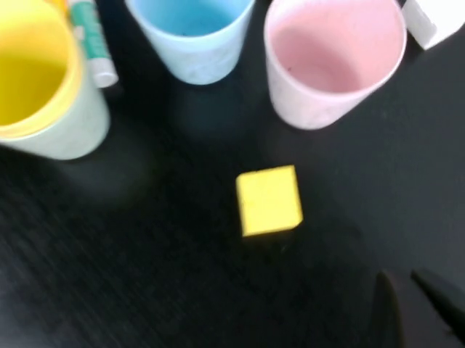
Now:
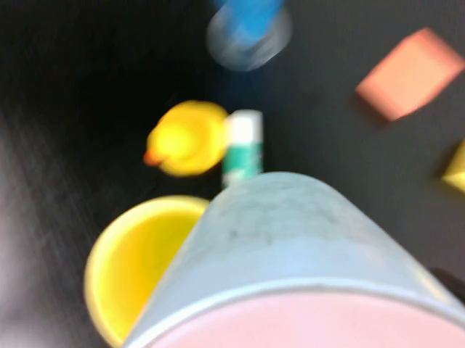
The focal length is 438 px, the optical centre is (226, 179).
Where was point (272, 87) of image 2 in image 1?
out of view
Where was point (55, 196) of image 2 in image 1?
out of view
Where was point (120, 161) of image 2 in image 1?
out of view
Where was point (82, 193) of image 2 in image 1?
out of view
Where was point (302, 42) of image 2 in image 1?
out of view
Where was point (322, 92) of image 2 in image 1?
out of view
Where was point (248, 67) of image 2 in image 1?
out of view
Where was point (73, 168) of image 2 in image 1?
out of view
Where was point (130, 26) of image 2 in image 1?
out of view
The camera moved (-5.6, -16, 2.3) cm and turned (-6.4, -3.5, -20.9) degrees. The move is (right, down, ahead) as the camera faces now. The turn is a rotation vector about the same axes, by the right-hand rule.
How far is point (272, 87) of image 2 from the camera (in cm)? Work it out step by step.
Same point in image 1: out of view, so can't triangulate
Depth ≈ 28.3 cm
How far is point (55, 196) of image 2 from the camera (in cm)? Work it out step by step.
Same point in image 1: out of view, so can't triangulate
Depth ≈ 28.0 cm
